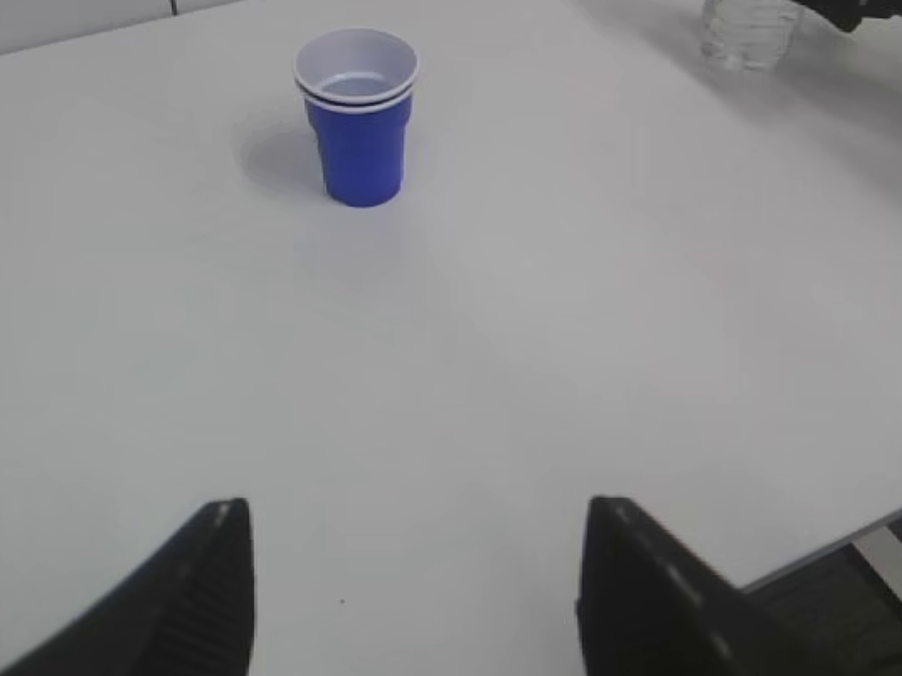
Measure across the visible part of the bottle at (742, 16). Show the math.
Real span ≈ 6.3 cm
Edge pixels: (706, 7), (794, 31)
Span in pixels = √((794 - 706)² + (31 - 7)²) = 91 px
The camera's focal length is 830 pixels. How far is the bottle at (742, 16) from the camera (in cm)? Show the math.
Distance from the camera = focal length × real span / span in pixels = 830 × 6.3 / 91 = 57.5 cm
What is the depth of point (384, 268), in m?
0.492
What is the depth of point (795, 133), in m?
0.568
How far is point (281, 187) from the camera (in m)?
0.541
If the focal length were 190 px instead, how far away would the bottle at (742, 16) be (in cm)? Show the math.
Distance from the camera = focal length × real span / span in pixels = 190 × 6.3 / 91 = 13.2 cm
